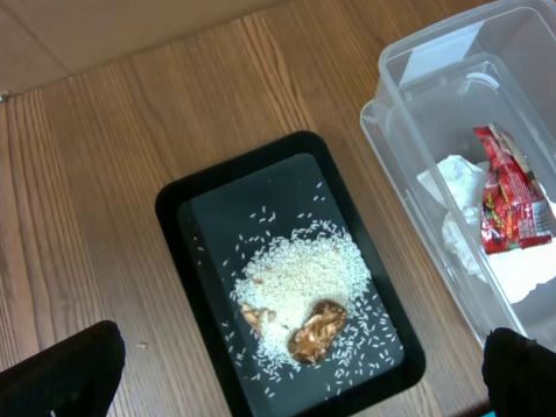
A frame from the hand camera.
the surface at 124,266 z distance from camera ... 16.4 in
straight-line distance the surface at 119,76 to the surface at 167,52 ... 2.5 in
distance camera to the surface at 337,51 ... 17.9 in
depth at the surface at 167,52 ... 18.4 in
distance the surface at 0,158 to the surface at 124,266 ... 7.6 in
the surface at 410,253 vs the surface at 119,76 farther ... the surface at 119,76
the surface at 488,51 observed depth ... 16.6 in
